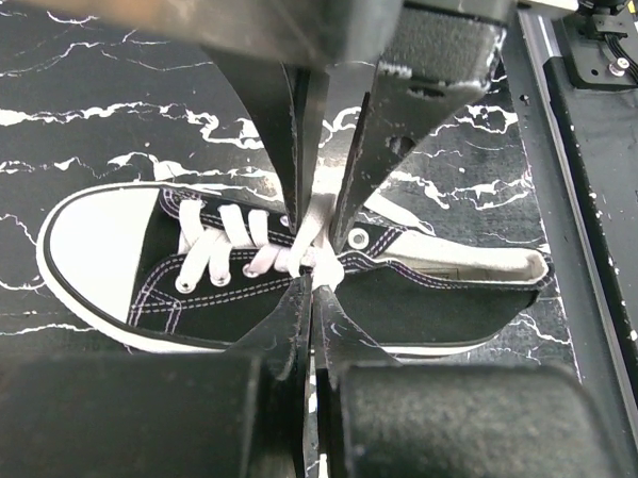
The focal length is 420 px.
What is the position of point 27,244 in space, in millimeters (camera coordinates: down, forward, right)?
(3, 238, -169)

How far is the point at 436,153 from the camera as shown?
0.969 feet

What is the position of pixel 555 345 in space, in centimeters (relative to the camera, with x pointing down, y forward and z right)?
(6.8, 26.1, 15.0)

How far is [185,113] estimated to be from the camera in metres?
0.279

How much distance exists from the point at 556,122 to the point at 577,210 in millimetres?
77

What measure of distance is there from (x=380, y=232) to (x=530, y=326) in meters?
0.141

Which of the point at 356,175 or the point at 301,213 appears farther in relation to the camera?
the point at 301,213

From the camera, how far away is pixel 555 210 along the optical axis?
30.2 cm

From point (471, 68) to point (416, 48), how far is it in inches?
0.44

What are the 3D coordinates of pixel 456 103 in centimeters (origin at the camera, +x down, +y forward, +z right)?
(-2.9, 8.9, 3.0)

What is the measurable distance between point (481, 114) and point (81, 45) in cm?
29.2

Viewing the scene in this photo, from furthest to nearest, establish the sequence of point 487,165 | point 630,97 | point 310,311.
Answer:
1. point 630,97
2. point 487,165
3. point 310,311

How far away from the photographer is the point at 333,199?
18.9 cm

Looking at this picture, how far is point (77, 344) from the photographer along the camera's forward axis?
225mm

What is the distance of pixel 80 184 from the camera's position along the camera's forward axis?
0.254 meters

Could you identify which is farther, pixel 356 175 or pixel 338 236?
pixel 338 236

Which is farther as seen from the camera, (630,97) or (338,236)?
(630,97)

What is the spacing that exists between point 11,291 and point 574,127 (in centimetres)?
39.7

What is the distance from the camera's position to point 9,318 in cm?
22.5

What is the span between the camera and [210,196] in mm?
213

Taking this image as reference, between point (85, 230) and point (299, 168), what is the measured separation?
12.3cm

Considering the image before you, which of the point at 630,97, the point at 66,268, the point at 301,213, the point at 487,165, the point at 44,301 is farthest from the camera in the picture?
the point at 630,97

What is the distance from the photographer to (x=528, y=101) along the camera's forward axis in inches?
13.32
